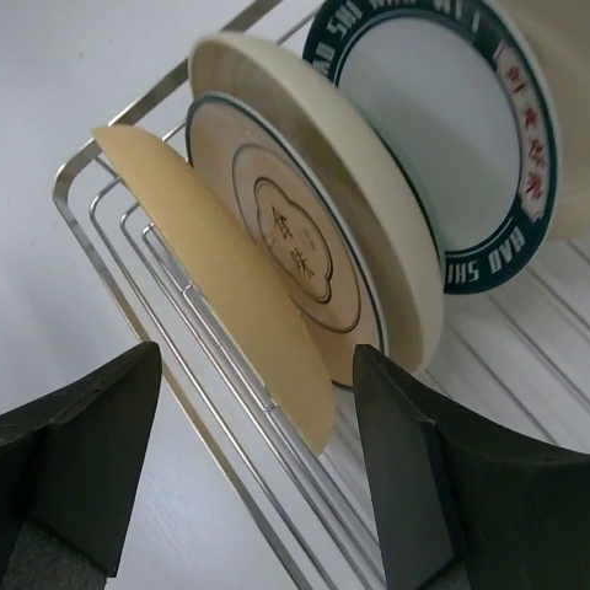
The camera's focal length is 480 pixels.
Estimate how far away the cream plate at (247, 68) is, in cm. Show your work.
Physical size ≈ 14.9 cm
Edge pixels: (223, 33), (442, 324)
Size in the image = sqrt((442 - 223)^2 + (324 - 33)^2) = 364 px
Distance from the camera = focal length * physical size / size in the image = 480 * 14.9 / 364 = 19.6 cm
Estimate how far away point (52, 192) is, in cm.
41.0
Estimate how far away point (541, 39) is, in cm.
19.7
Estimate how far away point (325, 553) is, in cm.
31.6
